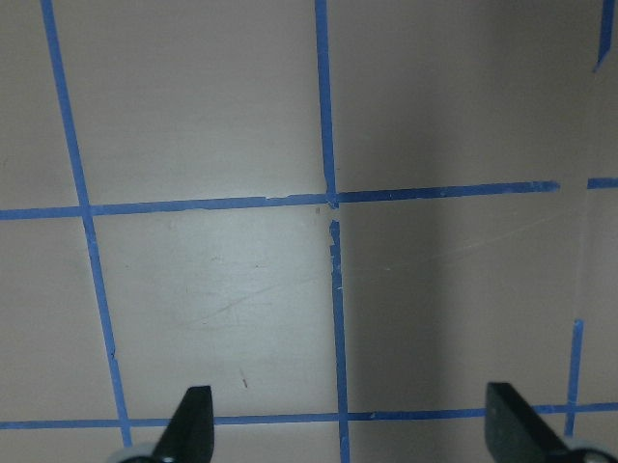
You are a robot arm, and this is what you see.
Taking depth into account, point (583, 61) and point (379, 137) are 18.6 centimetres apart.
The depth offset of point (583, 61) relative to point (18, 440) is -11.3 centimetres.
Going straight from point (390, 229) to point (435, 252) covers 5.0 centimetres.
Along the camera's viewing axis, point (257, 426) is 48.6 centimetres out.
